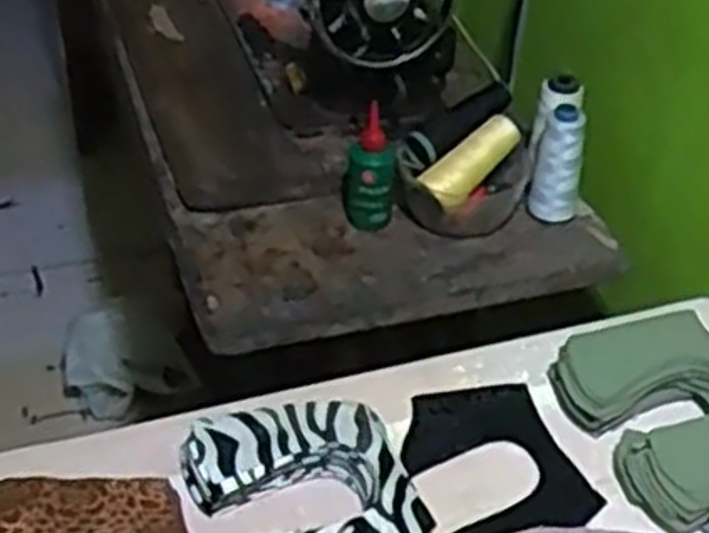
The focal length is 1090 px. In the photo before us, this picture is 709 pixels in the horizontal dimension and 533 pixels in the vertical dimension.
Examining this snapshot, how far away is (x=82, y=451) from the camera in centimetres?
76.7

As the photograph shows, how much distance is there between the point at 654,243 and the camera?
101.0cm

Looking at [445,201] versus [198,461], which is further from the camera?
[445,201]

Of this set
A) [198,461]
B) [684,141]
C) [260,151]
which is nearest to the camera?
[198,461]

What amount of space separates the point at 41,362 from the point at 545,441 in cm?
126.7

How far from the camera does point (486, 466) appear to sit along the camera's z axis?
2.520ft

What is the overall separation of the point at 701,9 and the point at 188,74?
1.766ft

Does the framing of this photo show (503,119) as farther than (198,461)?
Yes

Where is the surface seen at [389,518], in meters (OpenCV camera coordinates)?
(0.023, 0.161, 0.696)

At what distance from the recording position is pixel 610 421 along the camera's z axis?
2.595 feet

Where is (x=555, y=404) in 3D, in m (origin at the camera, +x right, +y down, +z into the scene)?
(0.152, 0.104, 0.808)

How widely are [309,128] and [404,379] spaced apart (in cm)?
35.1

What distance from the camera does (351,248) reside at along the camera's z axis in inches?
39.07

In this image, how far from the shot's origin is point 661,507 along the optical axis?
723 mm

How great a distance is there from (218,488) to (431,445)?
6.14 inches

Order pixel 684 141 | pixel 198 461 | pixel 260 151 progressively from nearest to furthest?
pixel 198 461, pixel 684 141, pixel 260 151

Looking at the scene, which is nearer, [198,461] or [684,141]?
[198,461]

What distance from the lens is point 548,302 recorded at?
969 millimetres

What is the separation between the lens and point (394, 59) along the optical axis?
1040mm

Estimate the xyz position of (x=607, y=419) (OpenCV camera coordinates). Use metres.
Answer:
(0.187, 0.114, 0.789)

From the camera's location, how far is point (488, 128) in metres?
0.994

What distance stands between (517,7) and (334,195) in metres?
0.318

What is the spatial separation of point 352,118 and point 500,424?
402mm
